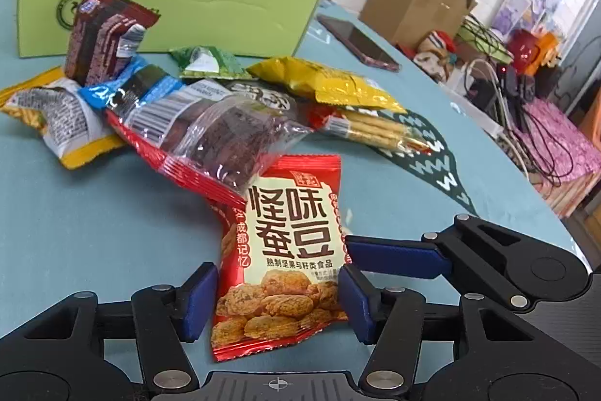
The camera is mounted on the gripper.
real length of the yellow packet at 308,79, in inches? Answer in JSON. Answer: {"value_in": 5.1}
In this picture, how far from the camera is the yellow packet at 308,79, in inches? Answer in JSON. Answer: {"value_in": 9.9}
